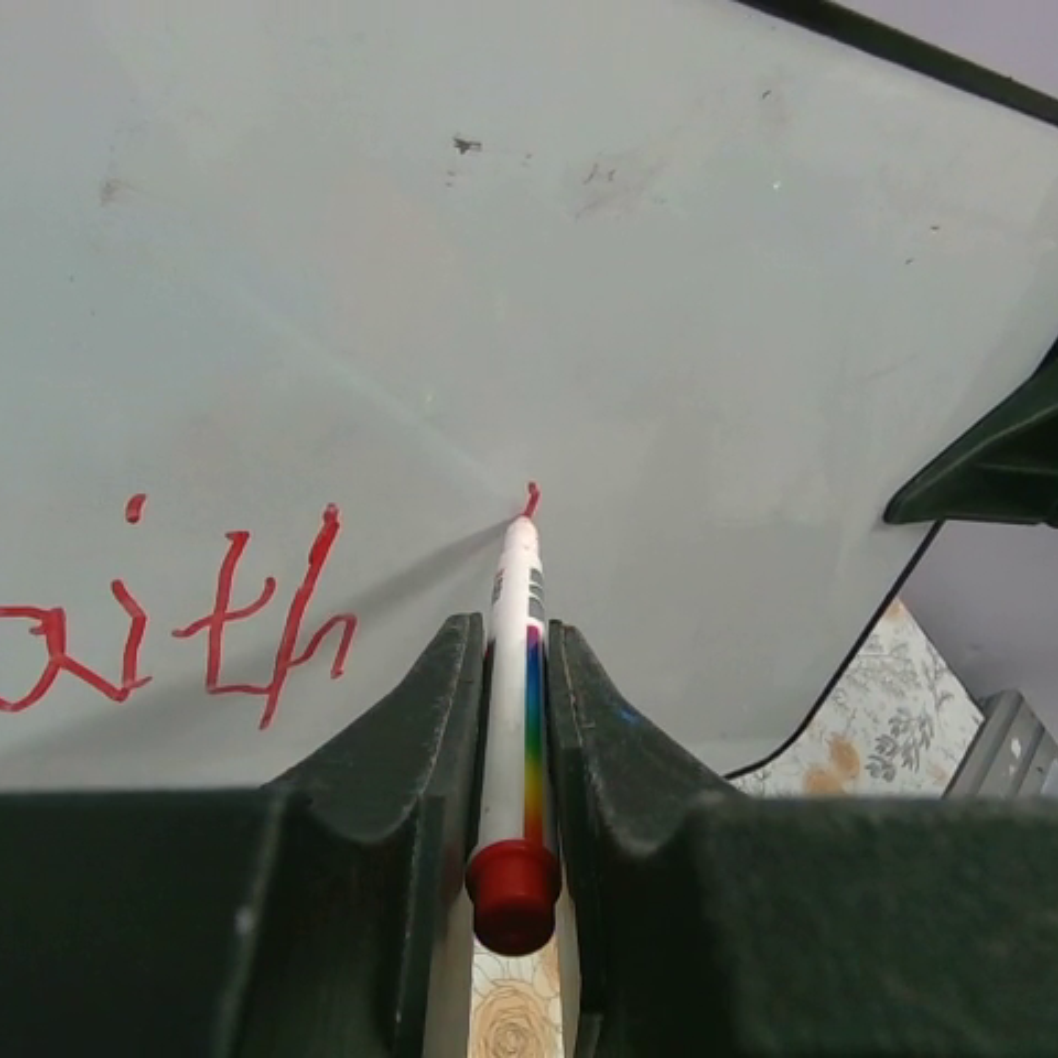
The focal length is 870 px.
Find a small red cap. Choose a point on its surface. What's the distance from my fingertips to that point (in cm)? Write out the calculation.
Where the fingertips would meet: pixel (516, 641), depth ≈ 14.9 cm
Small red cap: pixel (514, 876), depth ≈ 8.9 cm
Ahead = object depth − fingertip depth = 8.9 − 14.9 = -6.0 cm
Right of the fingertips ≈ 0.0 cm
Down from the fingertips ≈ 1.7 cm
Total distance = √(ahead² + right² + down²) = √((-6.0)² + 0.0² + 1.7²) = 6.2 cm
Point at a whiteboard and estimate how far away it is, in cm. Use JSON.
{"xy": [206, 270], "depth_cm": 13.7}
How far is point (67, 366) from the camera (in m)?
0.135
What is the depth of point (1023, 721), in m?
0.706
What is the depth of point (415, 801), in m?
0.074
